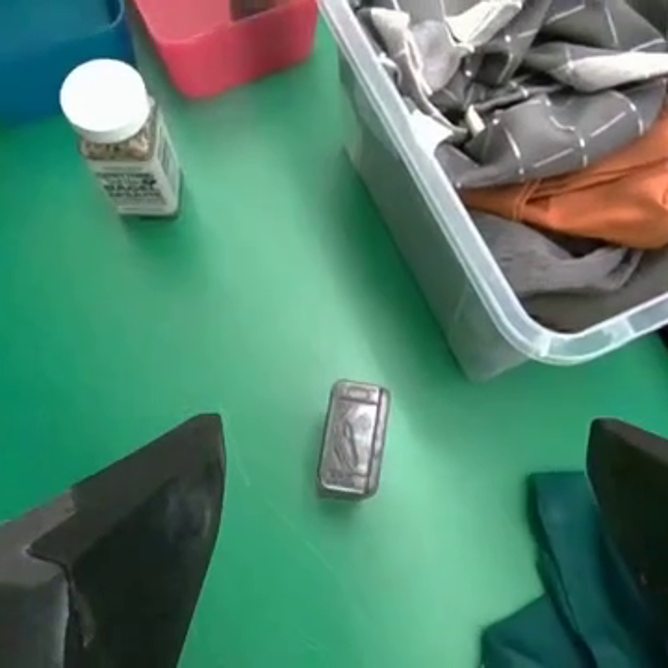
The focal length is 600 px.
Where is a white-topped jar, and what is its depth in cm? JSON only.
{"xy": [110, 108], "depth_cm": 32.5}
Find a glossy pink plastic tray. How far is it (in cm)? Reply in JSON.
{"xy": [221, 52], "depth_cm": 42.1}
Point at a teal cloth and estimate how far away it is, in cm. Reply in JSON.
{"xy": [583, 628], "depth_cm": 34.9}
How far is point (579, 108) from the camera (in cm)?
29.5
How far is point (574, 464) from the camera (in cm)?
39.6
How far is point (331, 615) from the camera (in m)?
0.360
